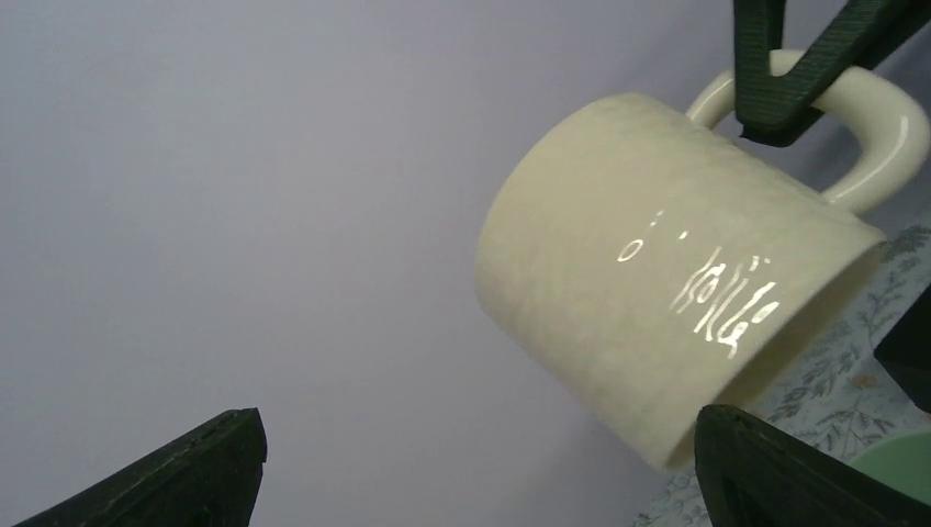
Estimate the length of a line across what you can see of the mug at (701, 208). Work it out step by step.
Physical size: about 11.1 cm
Opposite edges: (589, 104), (827, 325)
Size in pixels = sqrt((827 - 589)^2 + (325 - 104)^2) = 325 px
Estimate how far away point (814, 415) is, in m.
0.43
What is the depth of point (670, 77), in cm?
48.6
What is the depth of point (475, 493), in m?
0.47
